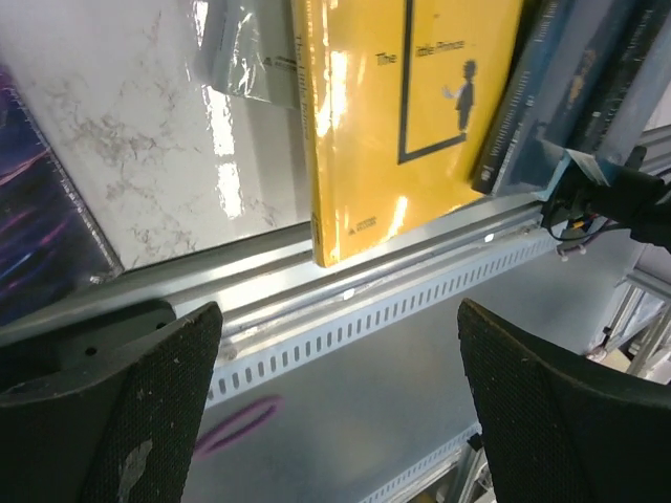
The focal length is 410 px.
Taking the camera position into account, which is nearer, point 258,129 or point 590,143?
point 258,129

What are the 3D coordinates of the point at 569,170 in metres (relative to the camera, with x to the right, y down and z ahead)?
(0.254, -0.093, 0.454)

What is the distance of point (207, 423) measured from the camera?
0.336 m

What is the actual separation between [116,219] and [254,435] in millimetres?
247

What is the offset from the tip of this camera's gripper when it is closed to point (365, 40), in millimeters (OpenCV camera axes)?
(13, -120, 45)

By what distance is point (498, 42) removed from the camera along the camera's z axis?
245 millimetres

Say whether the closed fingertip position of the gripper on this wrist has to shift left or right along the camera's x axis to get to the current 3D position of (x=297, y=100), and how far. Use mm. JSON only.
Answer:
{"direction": "left", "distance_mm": 23}

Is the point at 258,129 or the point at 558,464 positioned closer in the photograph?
the point at 558,464

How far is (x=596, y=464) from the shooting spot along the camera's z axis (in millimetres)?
67

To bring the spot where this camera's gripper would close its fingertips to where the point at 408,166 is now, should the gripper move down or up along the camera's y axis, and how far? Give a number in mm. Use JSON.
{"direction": "up", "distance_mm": 73}

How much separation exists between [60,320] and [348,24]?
221mm

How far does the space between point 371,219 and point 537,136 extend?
163mm

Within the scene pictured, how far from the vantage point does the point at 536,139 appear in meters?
0.321

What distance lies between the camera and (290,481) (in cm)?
45.8

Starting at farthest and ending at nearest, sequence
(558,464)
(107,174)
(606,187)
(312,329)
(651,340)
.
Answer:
(651,340)
(606,187)
(312,329)
(107,174)
(558,464)

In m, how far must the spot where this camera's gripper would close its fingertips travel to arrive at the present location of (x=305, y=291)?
0.181

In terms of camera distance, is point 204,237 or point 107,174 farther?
point 204,237

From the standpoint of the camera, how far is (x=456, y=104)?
0.250 meters

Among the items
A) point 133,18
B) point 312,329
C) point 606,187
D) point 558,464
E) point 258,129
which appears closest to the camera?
point 558,464

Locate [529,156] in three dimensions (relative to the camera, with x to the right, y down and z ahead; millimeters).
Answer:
(151, -78, 328)

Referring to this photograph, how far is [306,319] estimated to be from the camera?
1.120 ft

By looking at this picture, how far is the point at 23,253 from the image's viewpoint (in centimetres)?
18.9

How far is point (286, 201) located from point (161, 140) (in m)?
0.088

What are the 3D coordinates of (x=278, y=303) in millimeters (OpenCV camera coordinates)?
(-49, 38, 317)

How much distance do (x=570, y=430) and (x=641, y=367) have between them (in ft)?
4.937

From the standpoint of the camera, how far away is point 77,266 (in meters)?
0.206

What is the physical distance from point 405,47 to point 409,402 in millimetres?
438
